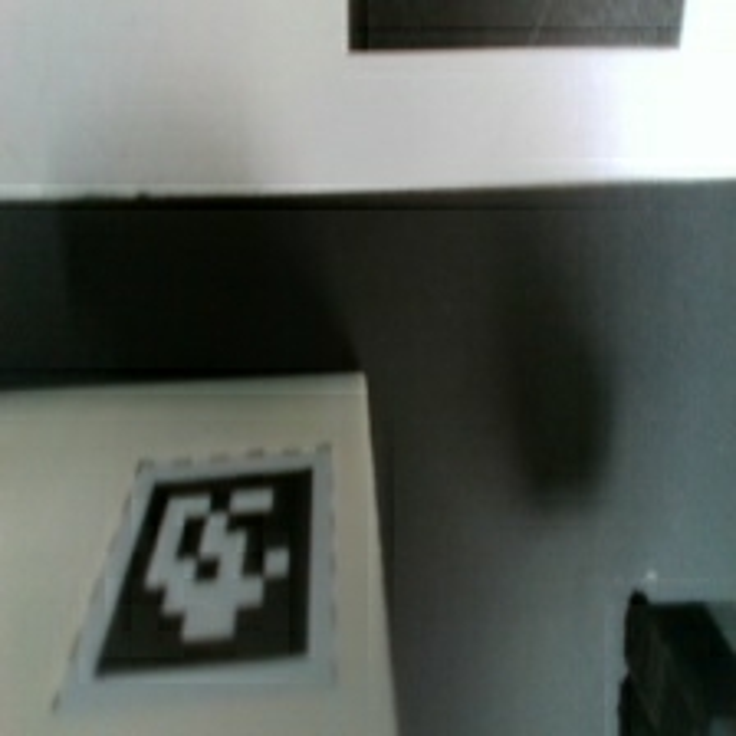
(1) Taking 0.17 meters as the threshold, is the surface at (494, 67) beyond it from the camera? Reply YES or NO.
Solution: NO.
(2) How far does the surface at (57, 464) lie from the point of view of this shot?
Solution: About 7 centimeters.
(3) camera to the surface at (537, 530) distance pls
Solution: About 9 centimeters from the camera.
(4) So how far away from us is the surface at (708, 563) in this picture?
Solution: Estimated at 10 centimeters.
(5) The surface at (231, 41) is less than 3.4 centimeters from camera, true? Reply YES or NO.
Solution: NO.
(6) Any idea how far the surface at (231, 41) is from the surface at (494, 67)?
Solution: Somewhere around 4 centimeters.
